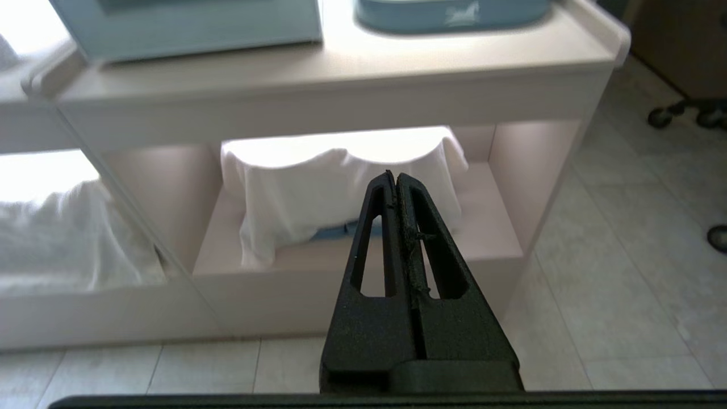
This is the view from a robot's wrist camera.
<question>Which is at a greater distance from the camera, pixel (630,367) or pixel (178,105)? Return JSON.</question>
<answer>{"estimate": "pixel (630,367)"}</answer>
<question>Pixel (342,256) — depth? (Unit: inches) Return JSON.</question>
<answer>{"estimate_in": 36.0}</answer>
<question>How much more depth does pixel (117,368) have than pixel (86,94)? (Unit: inches) Return JSON.</question>
<answer>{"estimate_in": 24.8}</answer>
<question>Which object has the greater depth, pixel (629,210) or pixel (306,38)? Return JSON.</question>
<answer>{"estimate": "pixel (629,210)"}</answer>
<question>Could you tell me how far apart pixel (306,38) and pixel (342,256) really are? (Unit: inches) Return JSON.</question>
<answer>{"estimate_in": 20.2}</answer>
